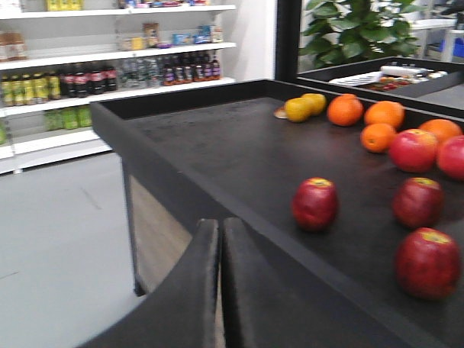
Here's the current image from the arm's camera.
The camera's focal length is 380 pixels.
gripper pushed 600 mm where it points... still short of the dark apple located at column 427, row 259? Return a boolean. false
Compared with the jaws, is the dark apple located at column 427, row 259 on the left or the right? right
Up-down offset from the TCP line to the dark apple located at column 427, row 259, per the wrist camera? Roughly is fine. 198 mm down
